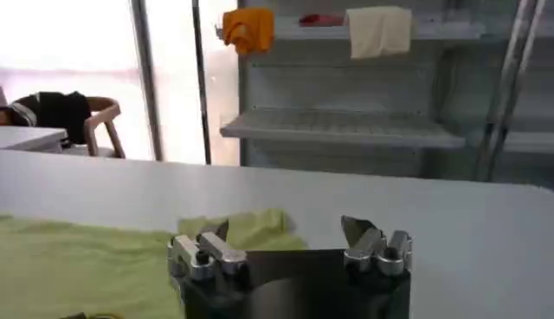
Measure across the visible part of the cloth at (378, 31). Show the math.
Physical size ~ 19.1 cm
Opposite edges: (350, 34), (410, 28)
Size in the image = sqrt((410 - 350)**2 + (34 - 28)**2) = 60 px
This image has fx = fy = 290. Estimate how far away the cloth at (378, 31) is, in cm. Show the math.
Distance from the camera = focal length * physical size / size in the image = 290 * 19.1 / 60 = 92.3 cm
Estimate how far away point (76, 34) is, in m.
1.80
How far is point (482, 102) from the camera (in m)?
1.23
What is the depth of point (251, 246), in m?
0.35
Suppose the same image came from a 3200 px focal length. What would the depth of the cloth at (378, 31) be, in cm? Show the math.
Distance from the camera = focal length * physical size / size in the image = 3200 * 19.1 / 60 = 1018.7 cm
